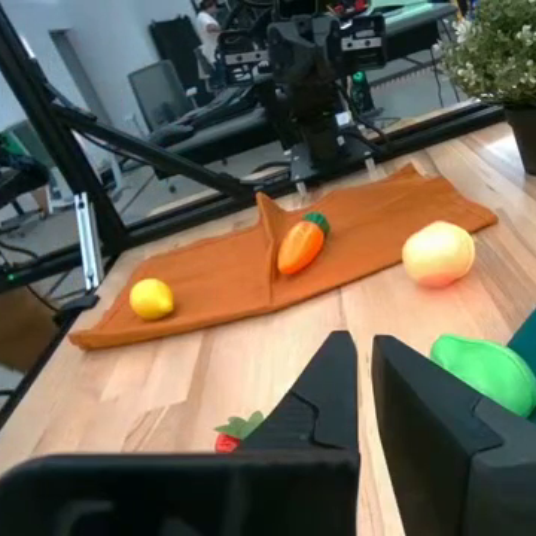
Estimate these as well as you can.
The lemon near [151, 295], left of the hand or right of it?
The lemon near [151, 295]? left.

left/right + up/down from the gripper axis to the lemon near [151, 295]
Shift 0.174 m left and 0.143 m down.

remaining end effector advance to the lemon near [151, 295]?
Something like 0.365 m.

